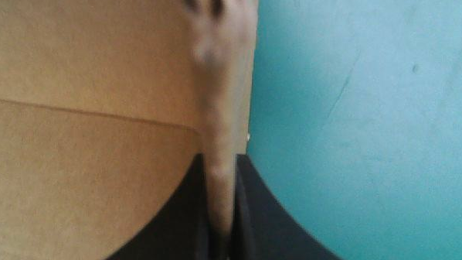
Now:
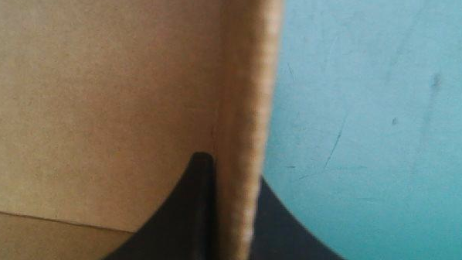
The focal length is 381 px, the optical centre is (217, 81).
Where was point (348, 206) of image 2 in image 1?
[352, 163]
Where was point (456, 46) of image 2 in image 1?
out of view
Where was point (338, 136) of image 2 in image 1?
[345, 83]
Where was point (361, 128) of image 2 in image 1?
[373, 76]
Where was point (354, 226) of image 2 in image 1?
[358, 185]
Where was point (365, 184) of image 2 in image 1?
[374, 140]
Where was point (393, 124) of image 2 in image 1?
[413, 73]
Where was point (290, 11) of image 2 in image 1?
out of view
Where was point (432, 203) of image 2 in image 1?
[454, 167]
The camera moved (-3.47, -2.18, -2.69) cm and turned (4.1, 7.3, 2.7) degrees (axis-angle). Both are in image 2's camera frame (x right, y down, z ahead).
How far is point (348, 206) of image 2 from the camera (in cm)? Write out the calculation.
Same point in image 1: (352, 163)
Lens distortion: small
With the camera's turn undone = (352, 163) rotated by (-4.1, -7.3, -2.7) degrees = (305, 183)
Disparity in x = 305 - 348 = -43 px
Pixels from centre = 305 - 217 = 88 px
Depth = (focal length * move right - pixels from centre * move ahead) / disparity = (381 * (-3.47) - 88 * (-2.69)) / (-43) = (-1322.07 - (-236.72)) / (-43) = -1085.35 / (-43) = 25.2 cm
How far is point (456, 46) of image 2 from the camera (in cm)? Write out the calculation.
Same point in image 1: out of view, so can't triangulate
Estimated depth ~ 25.5 cm
